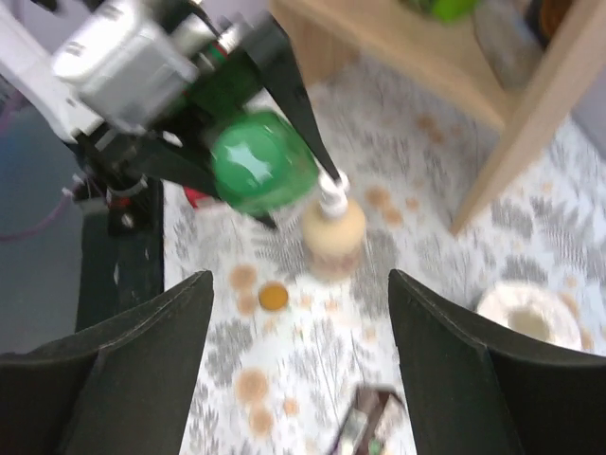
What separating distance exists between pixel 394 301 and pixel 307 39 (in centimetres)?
57.5

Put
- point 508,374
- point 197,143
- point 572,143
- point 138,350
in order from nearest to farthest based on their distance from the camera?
point 508,374, point 138,350, point 197,143, point 572,143

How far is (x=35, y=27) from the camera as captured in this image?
25.22 inches

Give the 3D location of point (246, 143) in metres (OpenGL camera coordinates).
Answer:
(-0.023, 0.035, -0.150)

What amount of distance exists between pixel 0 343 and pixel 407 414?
0.549 m

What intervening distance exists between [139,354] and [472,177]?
62.7 centimetres

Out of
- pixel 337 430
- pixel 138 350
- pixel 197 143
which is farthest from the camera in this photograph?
pixel 337 430

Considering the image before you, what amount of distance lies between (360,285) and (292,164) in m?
0.389

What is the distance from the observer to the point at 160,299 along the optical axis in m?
0.110

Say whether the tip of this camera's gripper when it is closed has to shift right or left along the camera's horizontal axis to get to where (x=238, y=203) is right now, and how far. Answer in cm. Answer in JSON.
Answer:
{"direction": "left", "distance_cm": 2.7}

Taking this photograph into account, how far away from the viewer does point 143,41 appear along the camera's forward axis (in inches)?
5.31

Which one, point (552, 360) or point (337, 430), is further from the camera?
point (337, 430)

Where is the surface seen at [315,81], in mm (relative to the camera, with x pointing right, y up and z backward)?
(23, 282, -696)

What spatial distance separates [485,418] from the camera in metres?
0.070

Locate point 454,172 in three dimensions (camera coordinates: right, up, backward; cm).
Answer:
(25.3, 9.9, -61.9)

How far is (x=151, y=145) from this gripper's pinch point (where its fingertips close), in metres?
0.115

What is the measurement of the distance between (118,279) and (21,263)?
16.6 cm

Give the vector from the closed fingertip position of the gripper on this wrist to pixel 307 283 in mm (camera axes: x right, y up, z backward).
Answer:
(7, -55, -380)

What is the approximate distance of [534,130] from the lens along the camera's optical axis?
1.209 feet

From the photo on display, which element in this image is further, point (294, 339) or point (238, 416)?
point (294, 339)

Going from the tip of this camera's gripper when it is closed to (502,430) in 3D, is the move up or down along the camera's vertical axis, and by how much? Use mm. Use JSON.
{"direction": "down", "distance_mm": 16}

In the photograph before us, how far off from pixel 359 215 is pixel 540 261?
0.301m

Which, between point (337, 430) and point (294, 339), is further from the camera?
point (294, 339)

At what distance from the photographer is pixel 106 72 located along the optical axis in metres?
0.137

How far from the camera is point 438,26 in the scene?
0.455m

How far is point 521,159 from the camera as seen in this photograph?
43.6 cm

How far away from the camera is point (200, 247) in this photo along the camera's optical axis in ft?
1.860
